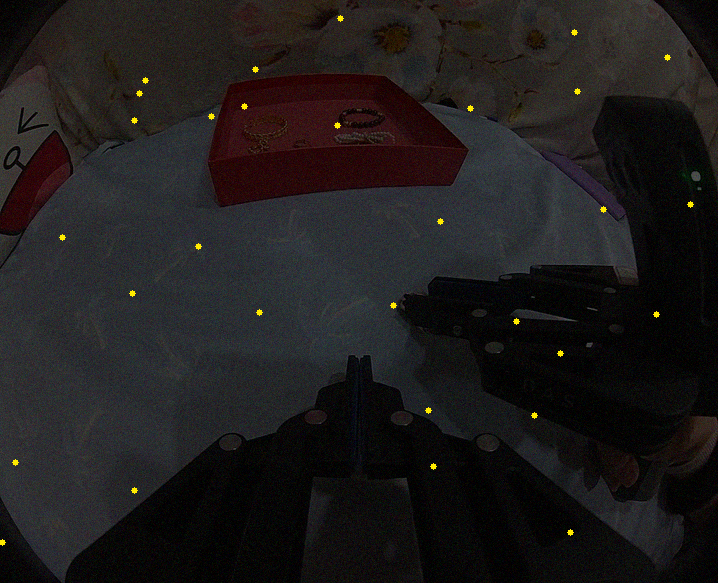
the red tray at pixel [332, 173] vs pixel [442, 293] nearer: pixel [442, 293]
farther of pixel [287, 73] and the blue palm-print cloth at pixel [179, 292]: pixel [287, 73]
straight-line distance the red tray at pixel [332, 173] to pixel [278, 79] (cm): 24.3
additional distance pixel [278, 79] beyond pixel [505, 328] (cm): 20.7
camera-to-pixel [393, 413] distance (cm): 7.9
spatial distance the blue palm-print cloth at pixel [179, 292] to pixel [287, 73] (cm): 41.6
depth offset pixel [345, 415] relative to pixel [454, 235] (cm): -13.8
